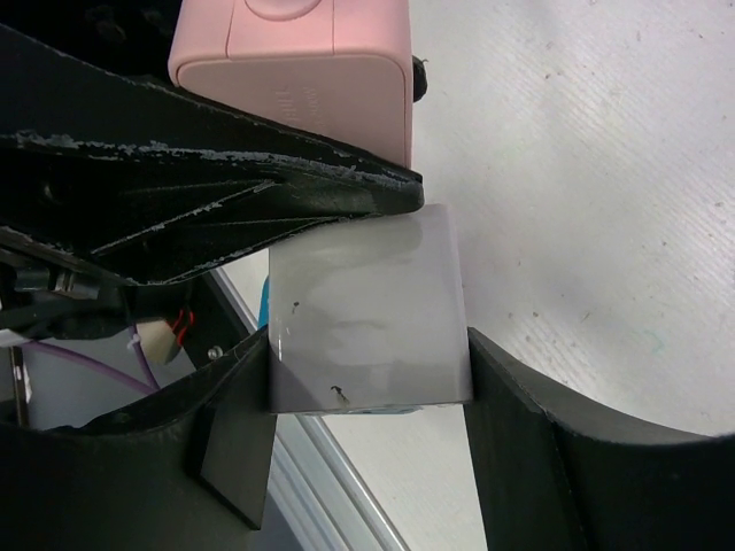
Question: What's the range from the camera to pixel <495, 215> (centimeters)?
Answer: 29.1

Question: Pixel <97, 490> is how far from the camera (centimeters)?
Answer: 5.5

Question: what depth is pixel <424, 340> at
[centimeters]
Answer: 11.9

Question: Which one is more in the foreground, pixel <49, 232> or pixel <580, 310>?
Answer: pixel <49, 232>

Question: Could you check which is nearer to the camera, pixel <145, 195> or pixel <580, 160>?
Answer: pixel <145, 195>

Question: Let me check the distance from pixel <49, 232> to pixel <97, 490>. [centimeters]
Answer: 6.1

